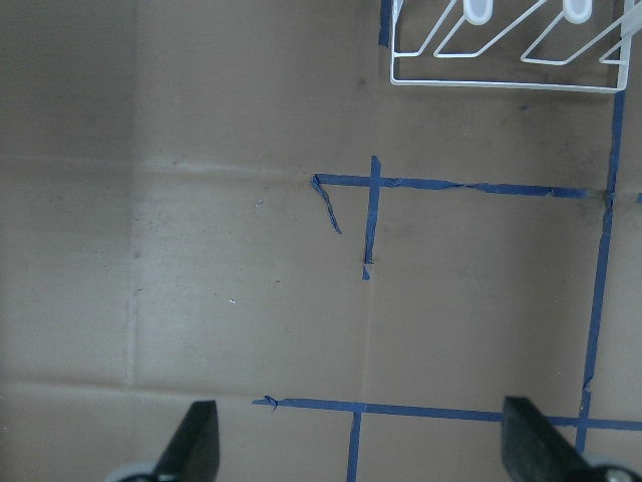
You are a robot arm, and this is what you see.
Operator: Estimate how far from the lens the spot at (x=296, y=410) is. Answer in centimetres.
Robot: roughly 50.3 centimetres
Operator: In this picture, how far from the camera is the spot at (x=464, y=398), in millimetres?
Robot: roughly 496 millimetres
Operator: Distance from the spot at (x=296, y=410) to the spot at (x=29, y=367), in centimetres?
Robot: roughly 29.6 centimetres
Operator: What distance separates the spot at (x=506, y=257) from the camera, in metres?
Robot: roughly 0.481 metres
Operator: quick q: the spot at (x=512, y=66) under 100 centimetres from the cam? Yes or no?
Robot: yes
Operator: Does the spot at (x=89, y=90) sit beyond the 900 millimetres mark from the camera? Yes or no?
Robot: no
